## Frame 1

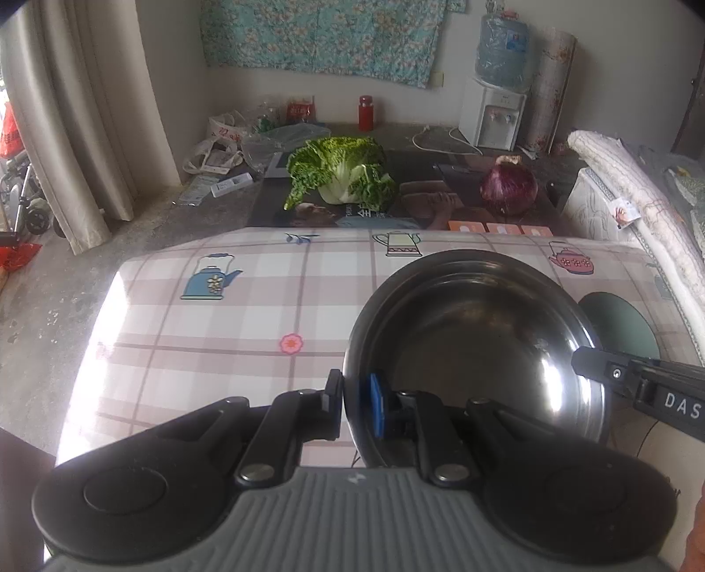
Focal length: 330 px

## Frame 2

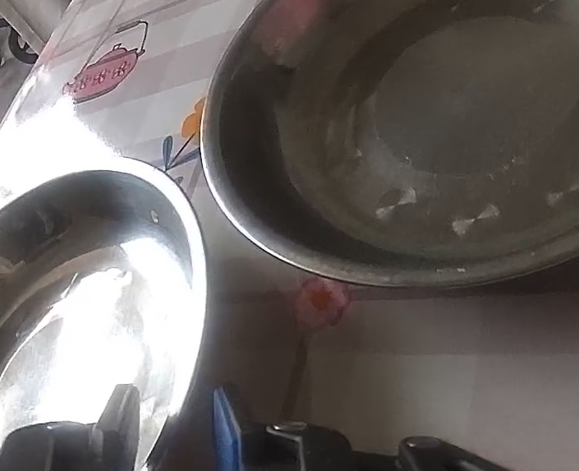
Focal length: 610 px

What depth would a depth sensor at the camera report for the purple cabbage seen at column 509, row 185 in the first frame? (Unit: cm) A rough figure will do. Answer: It's roughly 44 cm from the lens.
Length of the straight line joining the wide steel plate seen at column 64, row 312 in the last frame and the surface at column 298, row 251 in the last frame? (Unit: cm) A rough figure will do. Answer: approx 10 cm
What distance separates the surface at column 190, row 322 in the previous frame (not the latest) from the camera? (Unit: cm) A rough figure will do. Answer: That's 30 cm.
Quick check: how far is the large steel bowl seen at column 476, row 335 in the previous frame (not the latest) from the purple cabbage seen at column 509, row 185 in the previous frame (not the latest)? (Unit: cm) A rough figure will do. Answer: Roughly 36 cm.
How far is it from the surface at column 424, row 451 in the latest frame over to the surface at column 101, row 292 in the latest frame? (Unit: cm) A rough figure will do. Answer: Straight line: 15 cm.
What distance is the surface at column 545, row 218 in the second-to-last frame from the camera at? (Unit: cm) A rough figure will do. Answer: Roughly 50 cm.
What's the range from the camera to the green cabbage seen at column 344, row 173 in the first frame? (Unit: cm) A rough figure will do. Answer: The depth is 45 cm.
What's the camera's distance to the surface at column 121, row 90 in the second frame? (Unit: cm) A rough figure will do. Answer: 36 cm from the camera.
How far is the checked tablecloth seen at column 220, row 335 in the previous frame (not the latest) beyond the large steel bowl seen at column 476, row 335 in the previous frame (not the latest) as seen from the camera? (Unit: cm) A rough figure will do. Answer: The checked tablecloth seen at column 220, row 335 in the previous frame (not the latest) sits 10 cm further back.
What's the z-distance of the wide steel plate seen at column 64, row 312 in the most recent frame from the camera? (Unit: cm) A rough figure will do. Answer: Maybe 22 cm.
